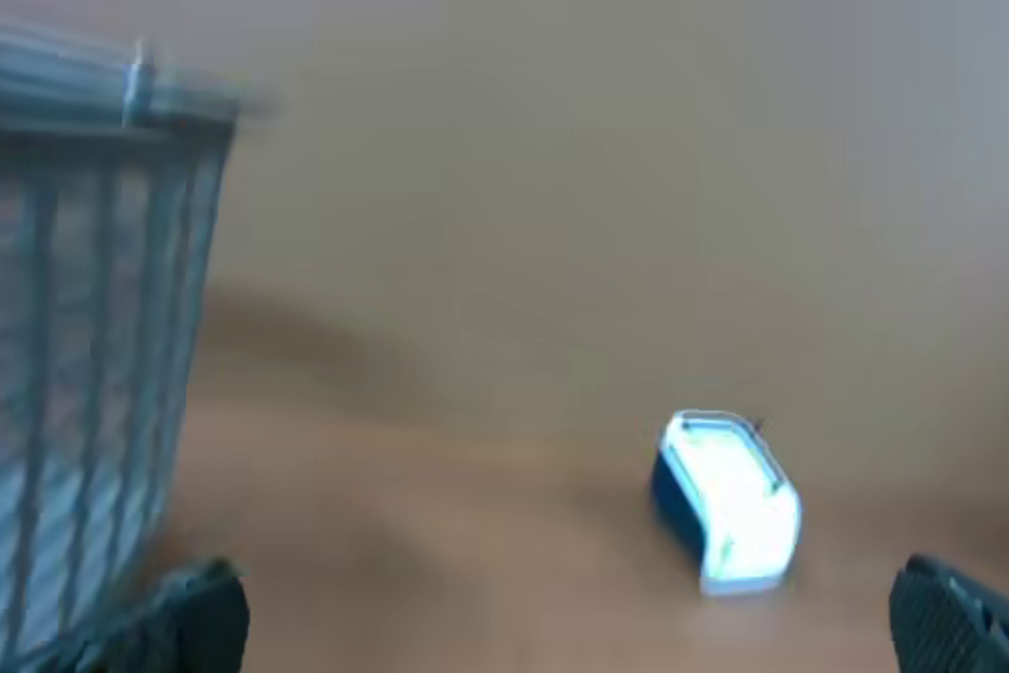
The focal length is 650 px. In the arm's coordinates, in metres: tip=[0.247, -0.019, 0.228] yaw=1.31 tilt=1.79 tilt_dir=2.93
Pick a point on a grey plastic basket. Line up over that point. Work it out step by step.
Grey plastic basket: pixel (39, 551)
Spot straight below the gripper: below the picture
Offset right in the picture ≈ -0.186 m
Offset up in the picture ≈ 0.139 m
Picture right, in the arm's axes = (cos(yaw), sin(yaw)) = (cos(1.31), sin(1.31)) = (0.258, 0.966)
Picture up, in the arm's axes = (-sin(yaw), cos(yaw)) = (-0.966, 0.258)
Move = offset right × picture right + offset up × picture up = -0.186 × (0.258, 0.966) + 0.139 × (-0.966, 0.258) = (-0.182, -0.144) m
Goal = tip + move = (0.247, -0.019) + (-0.182, -0.144) = (0.065, -0.163) m
Distance to move = √((-0.182)² + (-0.144)²) = 0.232 m
Lined up to begin with (within 0.02 m)? 0.232 ≥ 0.02, so no
